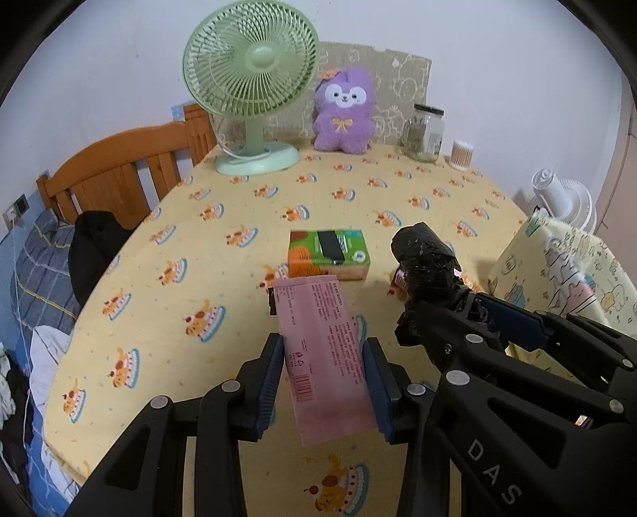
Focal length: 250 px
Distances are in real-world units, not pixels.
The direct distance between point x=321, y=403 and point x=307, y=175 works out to 38 cm.
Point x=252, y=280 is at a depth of 22 cm.
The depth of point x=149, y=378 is 15 cm.
